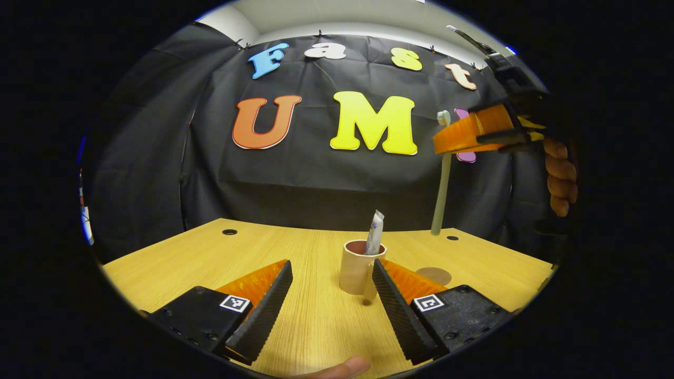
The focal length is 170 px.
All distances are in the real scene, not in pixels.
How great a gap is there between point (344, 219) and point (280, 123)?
1.659 ft

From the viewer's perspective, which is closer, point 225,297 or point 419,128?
point 225,297

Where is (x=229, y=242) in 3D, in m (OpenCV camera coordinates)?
(-0.315, 0.166, 0.415)

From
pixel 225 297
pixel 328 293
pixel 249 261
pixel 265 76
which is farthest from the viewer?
pixel 265 76

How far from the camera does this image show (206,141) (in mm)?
560

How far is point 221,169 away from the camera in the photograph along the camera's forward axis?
59.1 centimetres

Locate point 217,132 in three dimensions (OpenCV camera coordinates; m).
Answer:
(-0.523, -0.308, 0.567)

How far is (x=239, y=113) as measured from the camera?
579 mm

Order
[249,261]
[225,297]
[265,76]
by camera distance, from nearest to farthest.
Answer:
1. [225,297]
2. [249,261]
3. [265,76]

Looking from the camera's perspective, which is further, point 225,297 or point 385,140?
point 385,140

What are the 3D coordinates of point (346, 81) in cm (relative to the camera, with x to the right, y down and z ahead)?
(5.3, -57.6, 60.2)

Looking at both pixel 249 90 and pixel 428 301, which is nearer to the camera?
pixel 428 301

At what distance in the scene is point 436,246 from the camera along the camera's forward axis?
0.49 metres

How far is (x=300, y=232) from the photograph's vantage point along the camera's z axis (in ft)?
1.93

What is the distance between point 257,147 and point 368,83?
1.910ft

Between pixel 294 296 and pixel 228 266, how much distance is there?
0.18m

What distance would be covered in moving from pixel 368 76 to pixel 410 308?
0.89m

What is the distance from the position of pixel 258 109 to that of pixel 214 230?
584 mm

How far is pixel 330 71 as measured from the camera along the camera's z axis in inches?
23.56

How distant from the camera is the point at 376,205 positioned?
2.123 ft

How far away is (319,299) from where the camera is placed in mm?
239

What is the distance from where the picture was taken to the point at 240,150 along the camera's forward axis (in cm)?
59.3

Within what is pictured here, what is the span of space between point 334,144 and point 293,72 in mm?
484
